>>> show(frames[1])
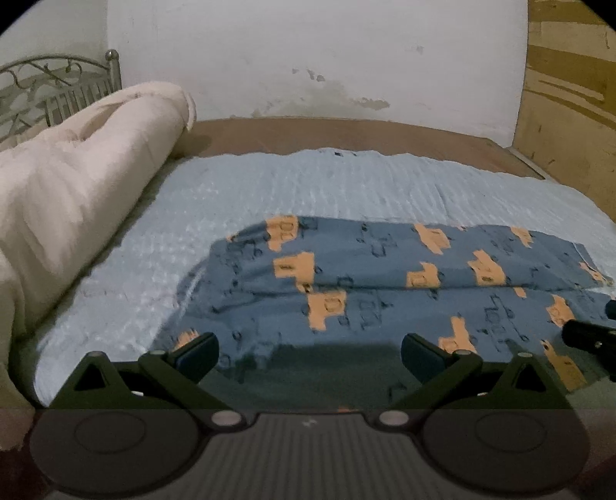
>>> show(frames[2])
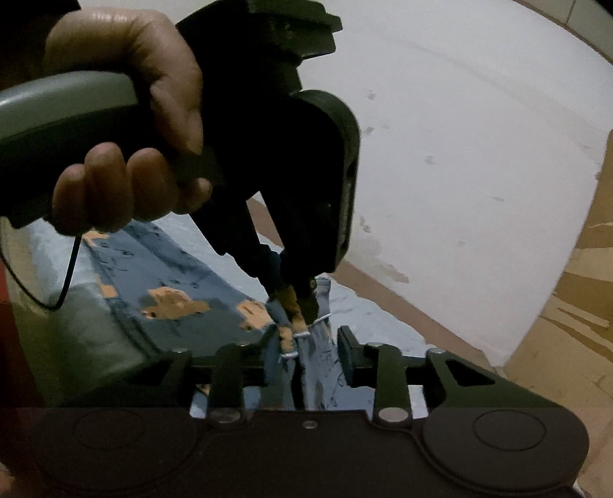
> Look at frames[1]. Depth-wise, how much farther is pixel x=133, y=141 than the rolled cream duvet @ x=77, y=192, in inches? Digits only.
4.9
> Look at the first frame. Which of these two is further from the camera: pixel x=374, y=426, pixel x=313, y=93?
pixel x=313, y=93
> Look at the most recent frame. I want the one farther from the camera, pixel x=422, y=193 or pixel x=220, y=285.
pixel x=422, y=193
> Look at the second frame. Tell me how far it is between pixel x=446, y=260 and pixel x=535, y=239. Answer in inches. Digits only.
20.8
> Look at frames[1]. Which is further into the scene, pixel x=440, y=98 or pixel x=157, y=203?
pixel x=440, y=98
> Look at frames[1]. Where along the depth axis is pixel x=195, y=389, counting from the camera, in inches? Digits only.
2.9
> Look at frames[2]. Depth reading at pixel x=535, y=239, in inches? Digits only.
44.9
